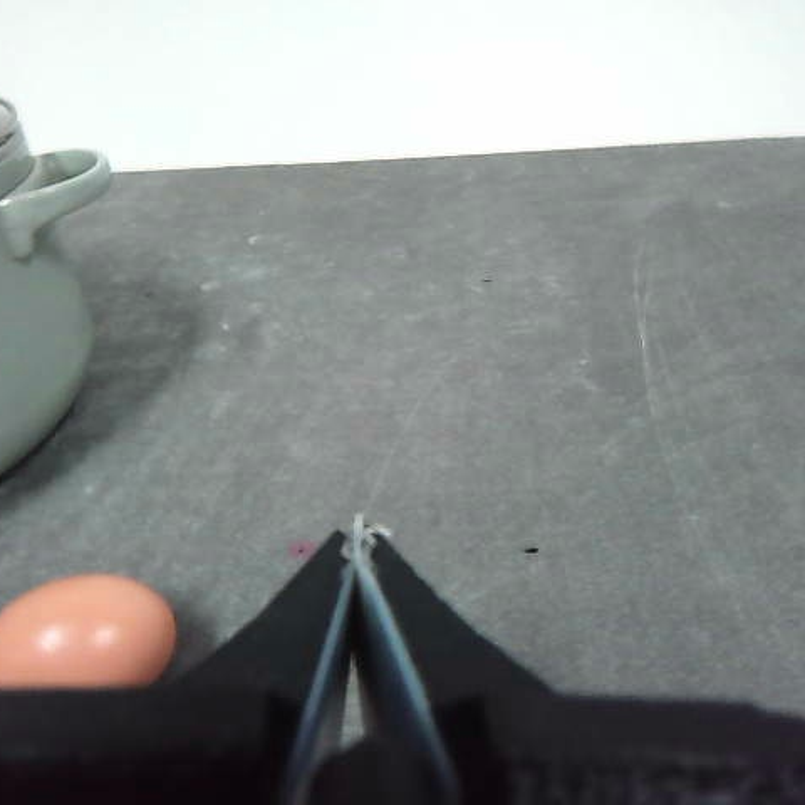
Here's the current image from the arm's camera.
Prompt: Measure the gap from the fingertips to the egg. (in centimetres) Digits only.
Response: 14.0

